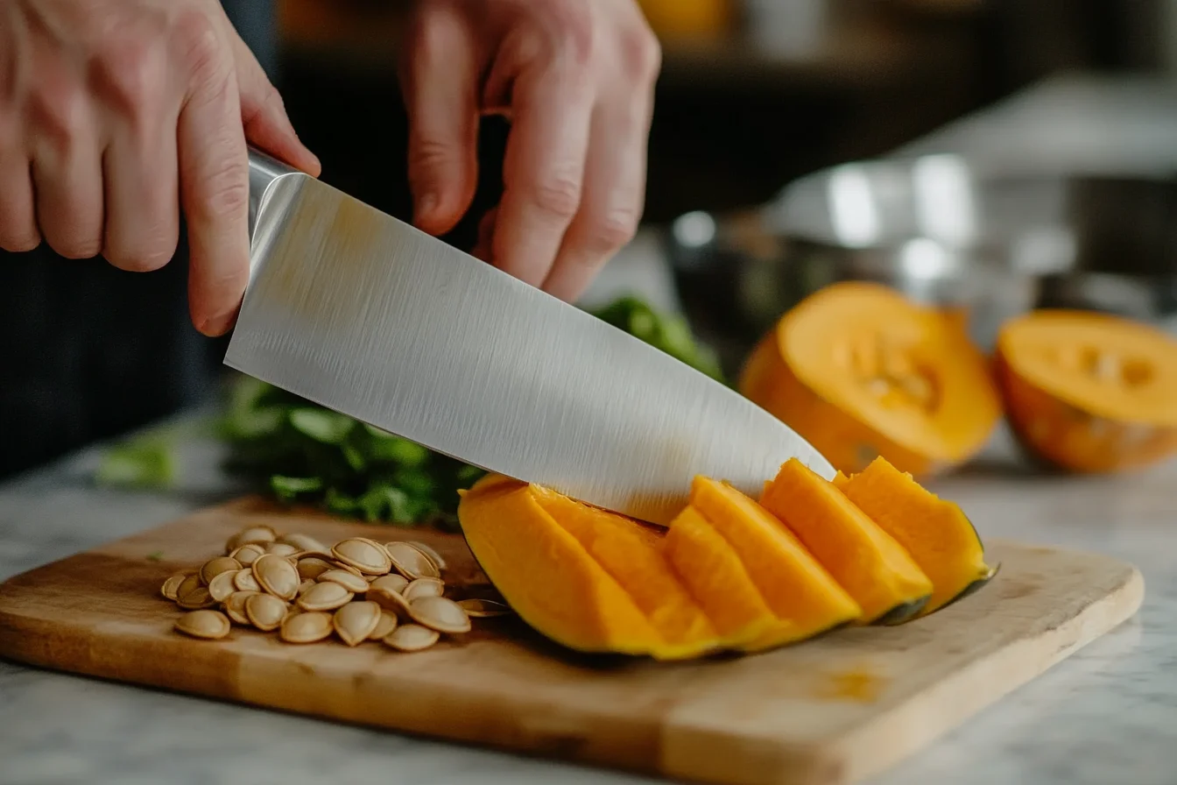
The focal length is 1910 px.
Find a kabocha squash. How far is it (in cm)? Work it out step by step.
Position in the image: (876, 380)
Opposite edges: (756, 347), (998, 415)
Span in pixels = √((998 − 756)² + (415 − 347)²) = 251 px
True span ≈ 10.6 cm
Depth = focal length × true span / span in pixels = 1910 × 10.6 / 251 = 80.7 cm
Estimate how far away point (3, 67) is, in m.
0.574
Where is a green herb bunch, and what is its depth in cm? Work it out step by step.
Position in the image: (379, 456)
Opposite edges: (231, 470), (711, 353)
Span in pixels = √((711 − 231)² + (470 − 353)²) = 494 px
True span ≈ 19.3 cm
Depth = focal length × true span / span in pixels = 1910 × 19.3 / 494 = 74.6 cm
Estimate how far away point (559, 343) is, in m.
0.649
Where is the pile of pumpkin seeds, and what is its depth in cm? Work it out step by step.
Position in the image: (322, 592)
Opposite edges: (165, 583), (509, 609)
Span in pixels = √((509 − 165)² + (609 − 583)²) = 345 px
True span ≈ 10.9 cm
Depth = focal length × true span / span in pixels = 1910 × 10.9 / 345 = 60.3 cm
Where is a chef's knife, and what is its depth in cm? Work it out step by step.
Position in the image: (484, 358)
Opposite edges: (253, 259), (832, 476)
Span in pixels = √((832 − 253)² + (476 − 259)²) = 618 px
True span ≈ 20.7 cm
Depth = focal length × true span / span in pixels = 1910 × 20.7 / 618 = 64.0 cm
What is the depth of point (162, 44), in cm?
57.7
